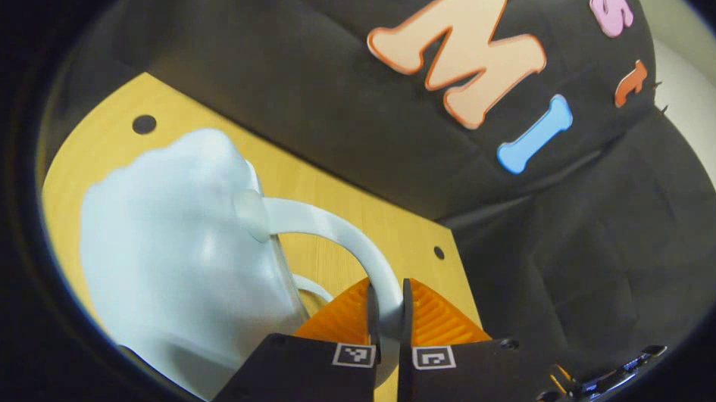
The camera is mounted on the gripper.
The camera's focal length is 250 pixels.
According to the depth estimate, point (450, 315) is 97 millimeters from the camera.
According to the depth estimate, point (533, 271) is 687 millimeters from the camera.
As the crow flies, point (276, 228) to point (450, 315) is 103 millimeters.
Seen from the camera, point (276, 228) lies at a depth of 130 millimeters.
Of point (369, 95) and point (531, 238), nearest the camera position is point (369, 95).
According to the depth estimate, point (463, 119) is 456 millimeters from the camera.
